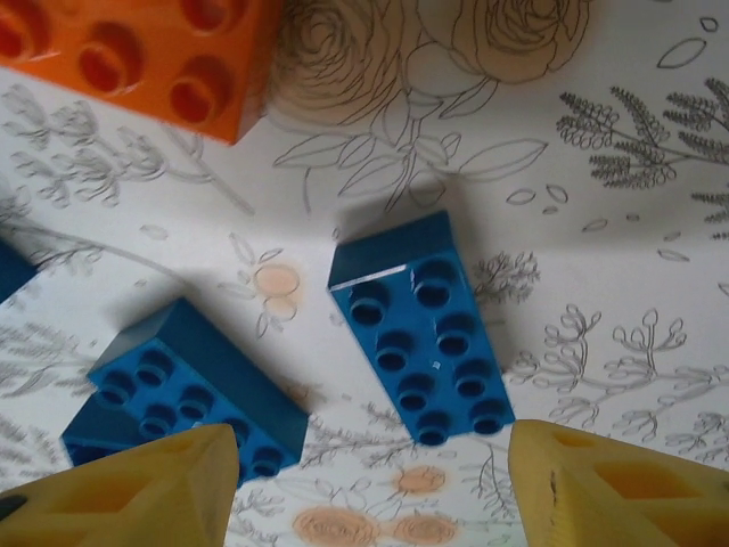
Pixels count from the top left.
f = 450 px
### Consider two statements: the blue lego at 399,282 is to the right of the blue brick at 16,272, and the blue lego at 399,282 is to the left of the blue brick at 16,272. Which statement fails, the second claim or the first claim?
the second claim

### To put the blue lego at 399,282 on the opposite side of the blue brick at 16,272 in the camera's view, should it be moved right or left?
left

